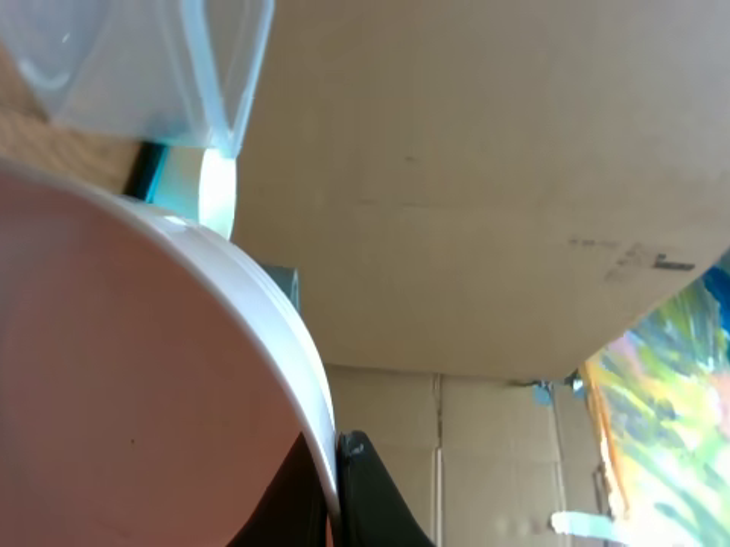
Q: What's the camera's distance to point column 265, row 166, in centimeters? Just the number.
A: 69.1
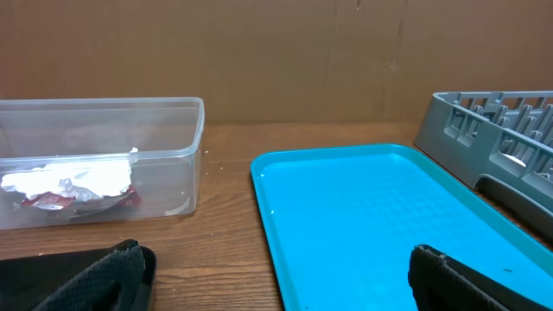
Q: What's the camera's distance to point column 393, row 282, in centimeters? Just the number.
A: 27.9
